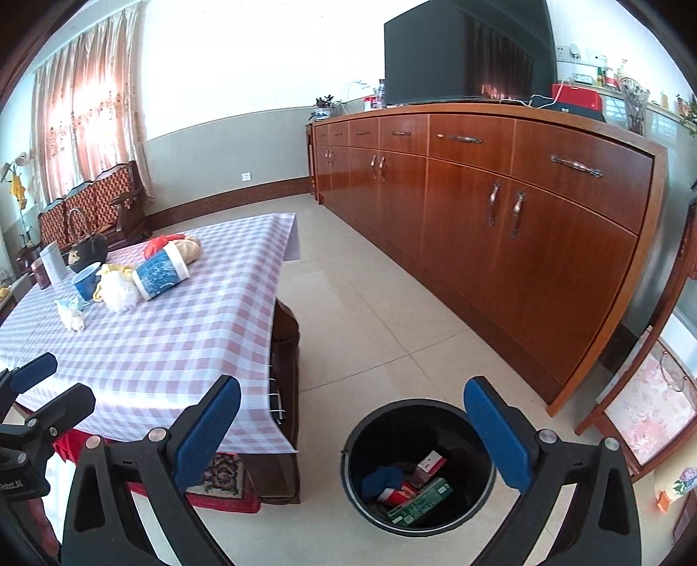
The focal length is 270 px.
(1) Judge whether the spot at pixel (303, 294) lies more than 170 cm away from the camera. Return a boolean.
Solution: false
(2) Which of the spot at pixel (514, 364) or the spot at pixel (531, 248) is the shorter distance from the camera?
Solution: spot at pixel (531, 248)
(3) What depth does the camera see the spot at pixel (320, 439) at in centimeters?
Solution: 61.2
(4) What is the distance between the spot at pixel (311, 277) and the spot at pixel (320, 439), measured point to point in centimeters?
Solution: 80.7
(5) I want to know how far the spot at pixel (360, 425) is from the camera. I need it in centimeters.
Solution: 40.2
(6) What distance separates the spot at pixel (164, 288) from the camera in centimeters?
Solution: 34.0
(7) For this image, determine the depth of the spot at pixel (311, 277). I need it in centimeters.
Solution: 126.6
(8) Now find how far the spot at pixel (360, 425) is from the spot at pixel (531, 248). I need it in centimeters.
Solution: 60.4
